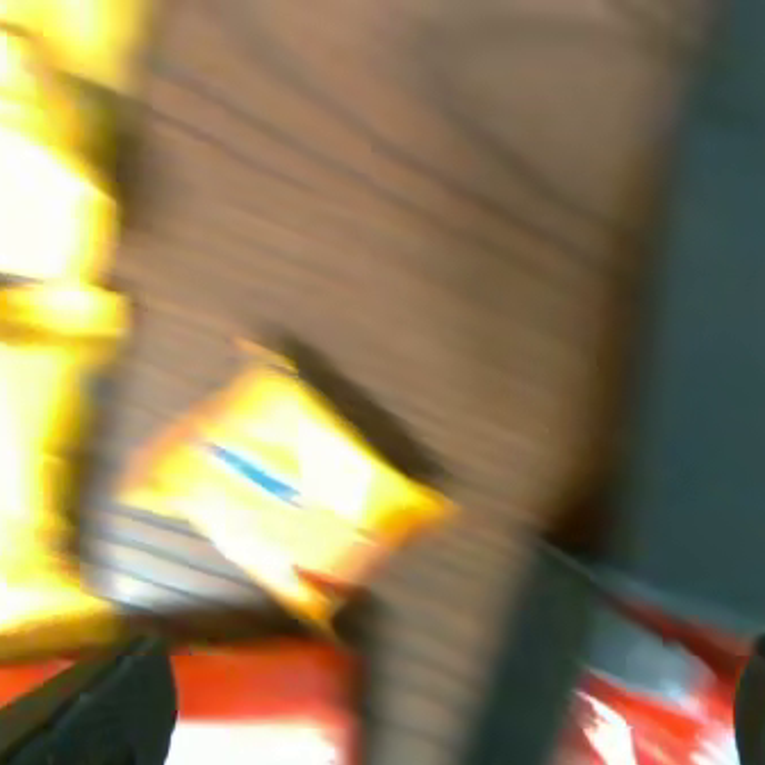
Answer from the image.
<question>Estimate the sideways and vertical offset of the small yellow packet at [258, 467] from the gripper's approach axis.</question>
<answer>Left 5.7 cm and down 4.1 cm</answer>
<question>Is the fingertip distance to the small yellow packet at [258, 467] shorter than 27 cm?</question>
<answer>Yes</answer>
